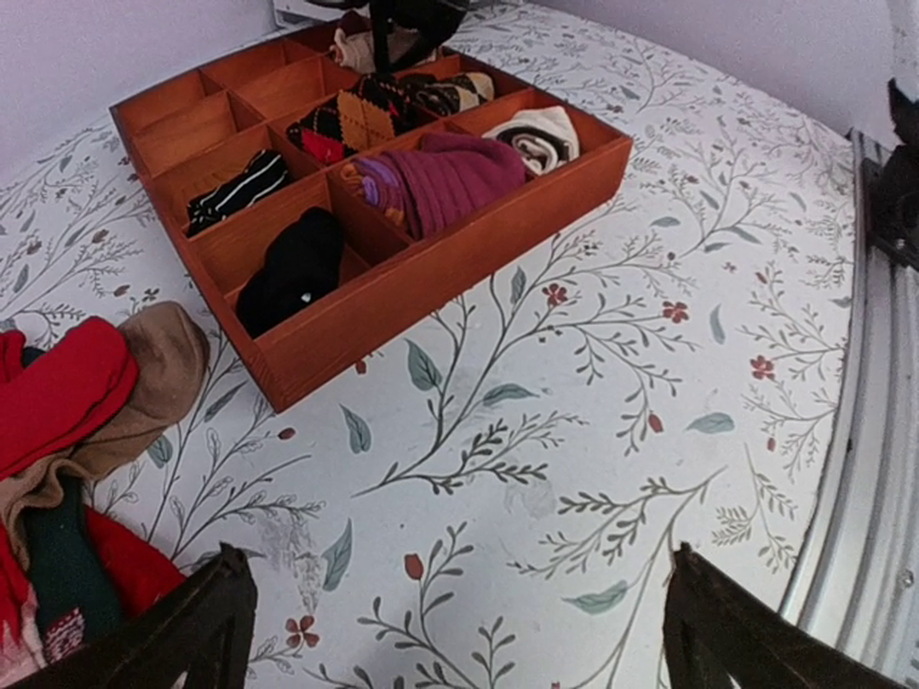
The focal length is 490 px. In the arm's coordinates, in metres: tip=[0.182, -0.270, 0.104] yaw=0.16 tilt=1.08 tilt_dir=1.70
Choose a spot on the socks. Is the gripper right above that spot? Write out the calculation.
Socks: at (361, 49)
Where the gripper would land: (444, 616)
Error right in the picture: about -0.073 m
Error up in the picture: about 0.374 m
Picture right, in the arm's axes = (cos(yaw), sin(yaw)) = (cos(0.16), sin(0.16)) = (0.987, 0.159)
Picture up, in the arm's axes = (-sin(yaw), cos(yaw)) = (-0.159, 0.987)
Move = error right * picture right + error up * picture up = -0.073 * (0.987, 0.159) + 0.374 * (-0.159, 0.987) = (-0.132, 0.358) m
Goal = tip + move = (0.182, -0.270) + (-0.132, 0.358) = (0.050, 0.088) m
Distance to move = sqrt((-0.132)^2 + 0.358^2) = 0.382 m
Lined up (within 0.02 m)? 0.382 >= 0.02, so no
